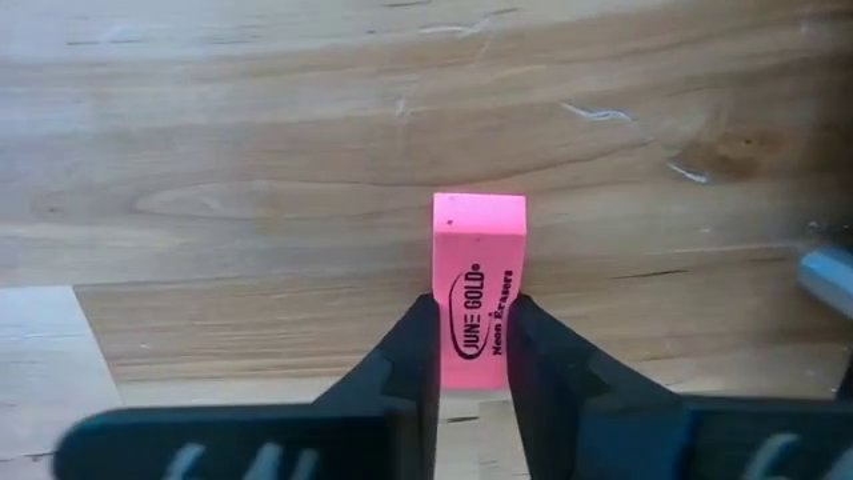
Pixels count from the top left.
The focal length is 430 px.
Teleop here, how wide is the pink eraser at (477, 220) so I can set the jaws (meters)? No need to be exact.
Around 0.02m, I'd say.

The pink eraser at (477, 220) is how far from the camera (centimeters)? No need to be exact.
Its depth is about 9cm.

